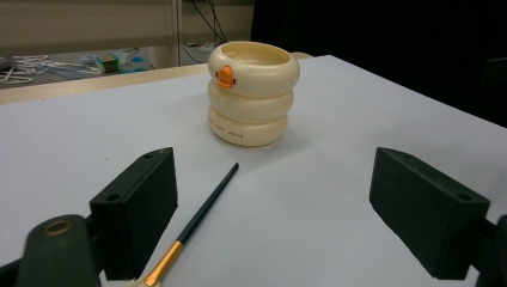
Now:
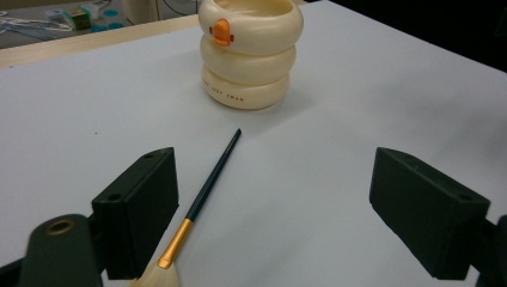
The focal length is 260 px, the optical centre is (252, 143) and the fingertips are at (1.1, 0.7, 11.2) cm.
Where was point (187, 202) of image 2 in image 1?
[180, 226]
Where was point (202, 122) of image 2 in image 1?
[203, 155]
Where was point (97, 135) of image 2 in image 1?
[107, 161]
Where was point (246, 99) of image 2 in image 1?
[246, 136]
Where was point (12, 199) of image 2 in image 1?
[20, 210]
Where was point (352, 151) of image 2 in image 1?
[345, 188]
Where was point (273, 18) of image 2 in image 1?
[272, 66]
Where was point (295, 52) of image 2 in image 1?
[293, 95]
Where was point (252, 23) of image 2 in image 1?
[254, 70]
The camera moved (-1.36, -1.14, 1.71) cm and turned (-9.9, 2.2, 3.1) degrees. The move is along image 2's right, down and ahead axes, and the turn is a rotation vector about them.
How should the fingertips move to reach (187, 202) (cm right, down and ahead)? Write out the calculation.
In image 1: (180, 226)
Lens distortion: small
With the camera's turn undone = (180, 226) rotated by (9.9, -2.2, -3.1) degrees = (176, 183)
Shift in y = 183 - 202 = -19 px
Pixels from centre = 183 - 143 = 40 px
Depth = (focal length * move down - pixels from centre * move ahead) / shift = (260 * (-1.14) - 40 * 1.71) / (-19) = (-296.4 - 68.4) / (-19) = -364.8 / (-19) = 19.2 cm
Right of the camera = (x - centre x) * depth / focal length = (187 - 252) * 19.2 / 260 = -4.8 cm
Down from the camera = (y - centre y) * depth / focal length = (202 - 143) * 19.2 / 260 = 4.4 cm
From the fingertips = (right, down, depth) - fingertips = (-4.8, 4.4, 19.2) - (1.1, 0.7, 11.2) = (-5.9, 3.7, 8.0) cm
Would the fingertips close on that exact spot? no
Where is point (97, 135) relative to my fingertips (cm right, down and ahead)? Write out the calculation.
In image 1: (107, 161)
Lens distortion: small
With the camera's turn undone = (107, 161) rotated by (9.9, -2.2, -3.1) degrees = (94, 124)
Shift in y = 124 - 135 = -11 px
Pixels from centre = 124 - 143 = -19 px
Depth = (focal length * move down - pixels from centre * move ahead) / shift = (260 * (-1.14) - (-19) * 1.71) / (-11) = (-296.4 - (-32.49)) / (-11) = -263.91 / (-11) = 24.0 cm
Right of the camera = (x - centre x) * depth / focal length = (97 - 252) * 24.0 / 260 = -14.3 cm
Down from the camera = (y - centre y) * depth / focal length = (135 - 143) * 24.0 / 260 = -0.7 cm
From the fingertips = (right, down, depth) - fingertips = (-14.3, -0.7, 24.0) - (1.1, 0.7, 11.2) = (-15.4, -1.4, 12.8) cm
Would the fingertips close on that exact spot? no
